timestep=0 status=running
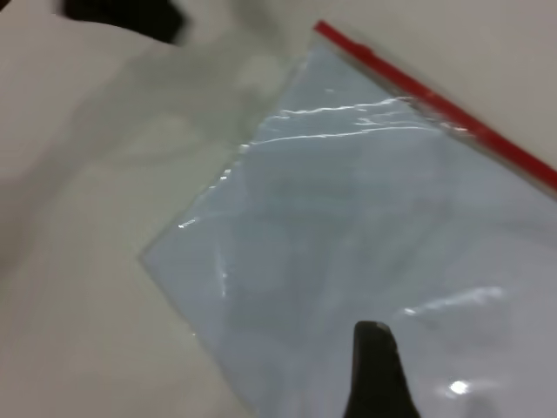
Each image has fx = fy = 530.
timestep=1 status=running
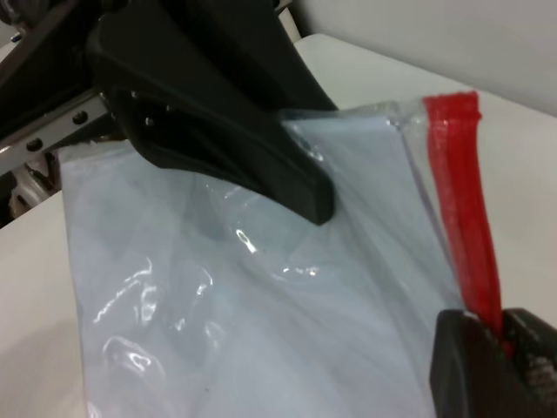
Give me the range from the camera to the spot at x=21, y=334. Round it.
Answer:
about 44 centimeters
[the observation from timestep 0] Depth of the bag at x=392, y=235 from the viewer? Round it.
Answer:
about 33 centimeters
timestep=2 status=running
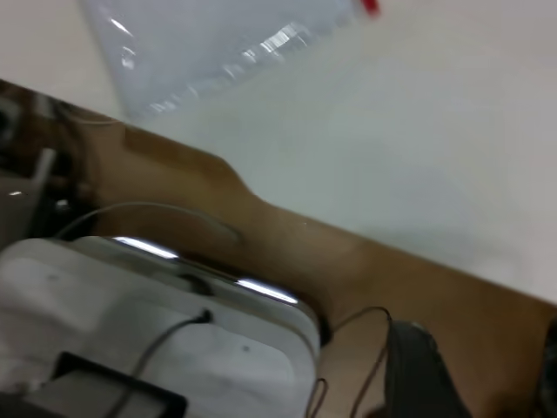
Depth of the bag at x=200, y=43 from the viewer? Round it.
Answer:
about 48 centimeters
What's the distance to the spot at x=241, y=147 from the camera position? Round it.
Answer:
about 47 centimeters
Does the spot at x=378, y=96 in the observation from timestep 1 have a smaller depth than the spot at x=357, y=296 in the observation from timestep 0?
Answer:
no
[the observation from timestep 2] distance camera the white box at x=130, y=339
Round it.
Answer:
about 74 centimeters
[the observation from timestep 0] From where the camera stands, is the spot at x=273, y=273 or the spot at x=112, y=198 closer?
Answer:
the spot at x=273, y=273
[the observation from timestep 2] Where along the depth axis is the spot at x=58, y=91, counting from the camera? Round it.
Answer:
about 49 centimeters
